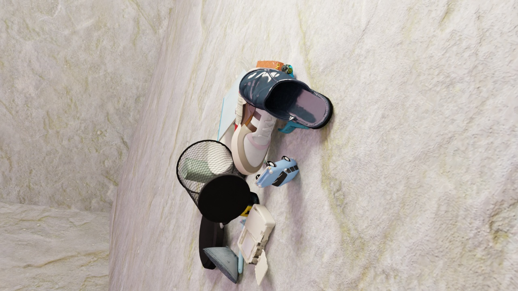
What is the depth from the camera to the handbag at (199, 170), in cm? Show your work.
Edge pixels: (182, 167), (216, 174)
Real size across the line of sight ≈ 12.8 cm
Apparent size = √((216 − 182)² + (174 − 167)²) = 35 px
Focal length ≈ 370 px
Depth = focal length × real size / apparent size = 370 × 12.8 / 35 = 135.3 cm
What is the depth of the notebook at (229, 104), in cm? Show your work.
Edge pixels: (244, 69), (217, 140)
Real size across the line of sight ≈ 26.0 cm
Apparent size = √((244 − 217)² + (140 − 69)²) = 76 px
Depth = focal length × real size / apparent size = 370 × 26.0 / 76 = 126.6 cm
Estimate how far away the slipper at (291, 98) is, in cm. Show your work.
Edge pixels: (243, 76), (329, 119)
Real size across the line of sight ≈ 22.8 cm
Apparent size = √((329 − 243)² + (119 − 76)²) = 96 px
Depth = focal length × real size / apparent size = 370 × 22.8 / 96 = 87.9 cm
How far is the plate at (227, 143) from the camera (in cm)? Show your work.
Edge pixels: (232, 125), (221, 173)
Real size across the line of sight ≈ 16.9 cm
Apparent size = √((232 − 221)² + (173 − 125)²) = 49 px
Depth = focal length × real size / apparent size = 370 × 16.9 / 49 = 127.6 cm
